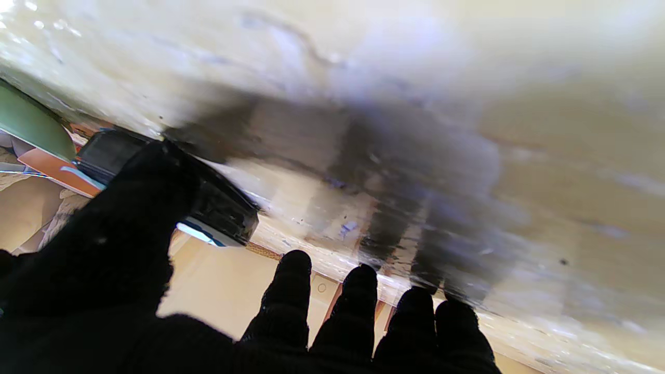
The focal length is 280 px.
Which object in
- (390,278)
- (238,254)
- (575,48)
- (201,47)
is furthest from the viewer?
(238,254)

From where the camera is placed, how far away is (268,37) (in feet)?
0.11

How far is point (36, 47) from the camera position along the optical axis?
0.243 feet

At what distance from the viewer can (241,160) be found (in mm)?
85

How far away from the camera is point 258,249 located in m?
0.55

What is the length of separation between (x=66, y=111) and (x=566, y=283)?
208 mm

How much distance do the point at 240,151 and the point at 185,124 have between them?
17mm

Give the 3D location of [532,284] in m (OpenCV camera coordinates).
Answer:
(0.055, 0.025, 0.076)

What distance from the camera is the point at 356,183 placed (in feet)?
0.21

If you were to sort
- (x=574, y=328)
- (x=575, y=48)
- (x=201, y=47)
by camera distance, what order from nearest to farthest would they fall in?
(x=575, y=48) < (x=201, y=47) < (x=574, y=328)

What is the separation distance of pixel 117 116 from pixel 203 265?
0.51 metres

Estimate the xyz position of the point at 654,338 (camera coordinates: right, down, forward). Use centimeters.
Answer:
(8.6, 3.9, 7.3)

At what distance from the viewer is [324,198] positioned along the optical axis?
0.280 ft

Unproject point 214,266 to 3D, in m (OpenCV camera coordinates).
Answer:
(-0.224, 0.145, 0.553)

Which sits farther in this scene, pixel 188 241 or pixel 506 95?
pixel 188 241

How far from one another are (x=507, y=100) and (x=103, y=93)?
0.10 meters

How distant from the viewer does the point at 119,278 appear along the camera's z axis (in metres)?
0.06

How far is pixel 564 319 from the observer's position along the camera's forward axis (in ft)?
0.31

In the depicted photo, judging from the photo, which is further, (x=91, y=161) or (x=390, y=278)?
(x=390, y=278)

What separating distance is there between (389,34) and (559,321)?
11.9 cm

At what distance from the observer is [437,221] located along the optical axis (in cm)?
6.5

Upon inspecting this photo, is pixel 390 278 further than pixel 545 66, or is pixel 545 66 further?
pixel 390 278

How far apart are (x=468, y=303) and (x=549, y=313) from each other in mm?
46
